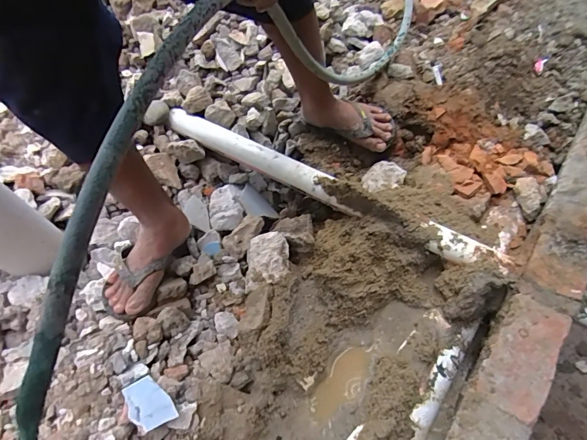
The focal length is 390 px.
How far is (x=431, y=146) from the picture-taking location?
34.07 inches

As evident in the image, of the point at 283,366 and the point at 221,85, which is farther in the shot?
the point at 221,85

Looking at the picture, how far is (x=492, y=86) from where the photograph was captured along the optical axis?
933mm

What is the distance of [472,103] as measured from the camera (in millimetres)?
924

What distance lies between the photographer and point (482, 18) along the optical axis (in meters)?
0.983

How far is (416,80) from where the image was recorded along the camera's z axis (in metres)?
0.950

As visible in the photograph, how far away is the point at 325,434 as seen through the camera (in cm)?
64.6

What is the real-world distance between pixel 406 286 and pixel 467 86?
556mm

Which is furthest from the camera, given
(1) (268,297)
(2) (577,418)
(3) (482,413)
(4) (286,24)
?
(2) (577,418)

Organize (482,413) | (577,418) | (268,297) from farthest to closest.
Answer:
(577,418) > (268,297) > (482,413)

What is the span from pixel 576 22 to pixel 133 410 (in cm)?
133.0

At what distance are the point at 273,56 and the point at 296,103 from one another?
0.492ft

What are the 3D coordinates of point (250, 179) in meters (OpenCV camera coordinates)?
(-0.103, -0.099, 0.963)

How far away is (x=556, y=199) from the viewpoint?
27.01 inches

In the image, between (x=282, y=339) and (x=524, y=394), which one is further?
(x=282, y=339)

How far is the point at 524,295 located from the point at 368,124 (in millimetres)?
481

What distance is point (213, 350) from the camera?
70.4 centimetres

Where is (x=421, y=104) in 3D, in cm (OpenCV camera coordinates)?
(30.0, -26.9, 88.2)

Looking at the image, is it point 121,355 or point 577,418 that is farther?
point 577,418

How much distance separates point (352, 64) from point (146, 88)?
0.782m

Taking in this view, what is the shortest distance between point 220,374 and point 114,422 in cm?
16.7

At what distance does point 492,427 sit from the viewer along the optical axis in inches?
20.82

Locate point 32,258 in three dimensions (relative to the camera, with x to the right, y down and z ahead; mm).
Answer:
(-465, 70, 734)
